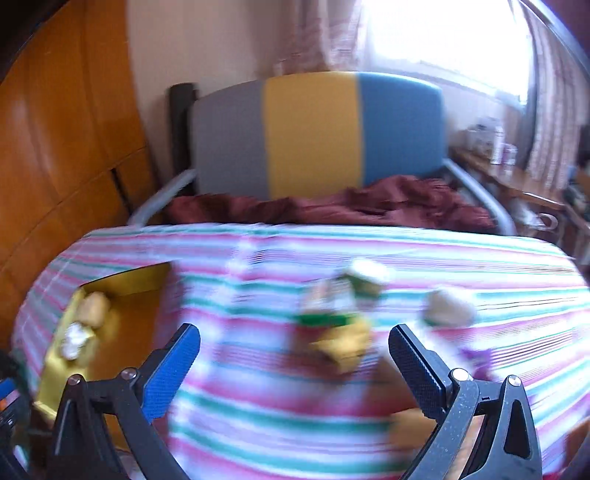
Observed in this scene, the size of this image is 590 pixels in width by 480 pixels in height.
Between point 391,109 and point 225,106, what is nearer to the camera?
point 391,109

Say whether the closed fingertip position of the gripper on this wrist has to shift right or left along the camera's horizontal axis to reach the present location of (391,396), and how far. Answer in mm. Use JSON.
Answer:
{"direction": "right", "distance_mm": 101}

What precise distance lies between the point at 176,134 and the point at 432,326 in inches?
48.91

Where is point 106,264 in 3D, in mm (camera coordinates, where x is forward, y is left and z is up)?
(425, 470, -17)

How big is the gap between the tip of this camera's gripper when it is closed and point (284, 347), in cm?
13.9

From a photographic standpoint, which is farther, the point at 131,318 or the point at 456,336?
the point at 131,318

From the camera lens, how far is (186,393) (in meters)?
0.210

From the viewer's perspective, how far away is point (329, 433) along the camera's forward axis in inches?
6.68

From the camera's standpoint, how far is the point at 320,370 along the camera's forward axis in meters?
0.225

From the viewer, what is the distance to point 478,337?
0.217 metres

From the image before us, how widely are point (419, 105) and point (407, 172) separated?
0.298m

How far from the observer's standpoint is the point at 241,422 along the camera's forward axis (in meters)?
0.182

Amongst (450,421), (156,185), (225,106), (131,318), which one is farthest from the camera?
(156,185)

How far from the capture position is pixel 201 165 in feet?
3.037

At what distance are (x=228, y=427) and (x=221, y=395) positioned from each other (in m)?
0.039

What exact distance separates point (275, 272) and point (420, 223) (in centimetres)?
38.8

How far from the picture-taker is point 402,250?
36.0 cm

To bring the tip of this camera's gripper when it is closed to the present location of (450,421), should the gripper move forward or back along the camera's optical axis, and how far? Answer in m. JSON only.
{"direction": "back", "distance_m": 0.089}

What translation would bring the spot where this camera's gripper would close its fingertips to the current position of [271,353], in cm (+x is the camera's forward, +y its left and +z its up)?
(11.6, 2.7, -7.4)

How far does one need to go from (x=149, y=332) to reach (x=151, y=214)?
1.927 feet

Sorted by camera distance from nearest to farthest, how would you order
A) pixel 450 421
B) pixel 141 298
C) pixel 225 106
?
pixel 450 421 < pixel 141 298 < pixel 225 106

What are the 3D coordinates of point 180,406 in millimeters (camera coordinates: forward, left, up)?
(196, 131, -171)

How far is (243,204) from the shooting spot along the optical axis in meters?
0.547

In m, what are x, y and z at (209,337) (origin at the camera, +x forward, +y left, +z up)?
(0.270, 0.110, -0.103)

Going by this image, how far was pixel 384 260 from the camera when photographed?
0.346 m

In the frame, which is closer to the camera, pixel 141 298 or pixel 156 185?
pixel 141 298

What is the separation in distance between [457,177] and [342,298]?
30.28 inches
